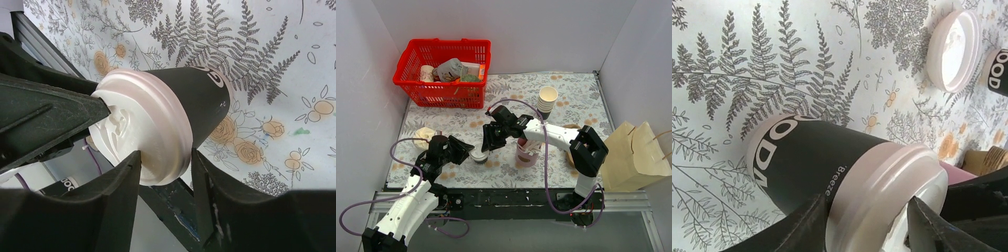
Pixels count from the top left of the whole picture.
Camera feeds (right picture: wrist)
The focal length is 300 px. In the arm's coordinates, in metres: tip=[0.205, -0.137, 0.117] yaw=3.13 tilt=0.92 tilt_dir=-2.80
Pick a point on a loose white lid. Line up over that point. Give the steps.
Loose white lid: at (954, 40)
Spot straight below the gripper: (789, 160)
Offset right in the picture ≈ 0.259 m
Offset up in the picture ≈ 0.023 m
Picture right, in the arm's axes = (cos(yaw), sin(yaw)) = (cos(3.13), sin(3.13)) = (-1.000, 0.012)
Picture up, in the arm's axes = (-sin(yaw), cos(yaw)) = (-0.012, -1.000)
Move = offset right × picture right + offset up × picture up = 0.259 × (-1.000, 0.012) + 0.023 × (-0.012, -1.000) = (-0.259, -0.020) m
New position = tip + move = (0.205, -0.137) + (-0.259, -0.020) = (-0.054, -0.157) m
Distance to move = √((-0.259)² + (-0.020)²) = 0.260 m
Already lined up (within 0.02 m)? 0.260 ≥ 0.02, so no
